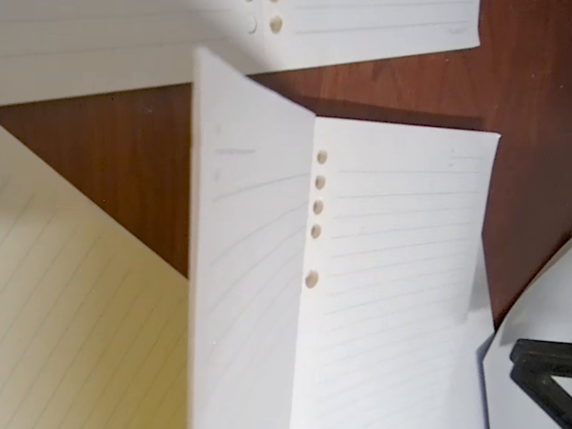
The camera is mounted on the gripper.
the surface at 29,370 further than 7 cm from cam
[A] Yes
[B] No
A
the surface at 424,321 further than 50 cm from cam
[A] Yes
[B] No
B
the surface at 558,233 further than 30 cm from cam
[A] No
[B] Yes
B
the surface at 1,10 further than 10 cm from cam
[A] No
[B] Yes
B
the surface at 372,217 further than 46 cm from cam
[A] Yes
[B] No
B
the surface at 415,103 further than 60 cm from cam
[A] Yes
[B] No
B
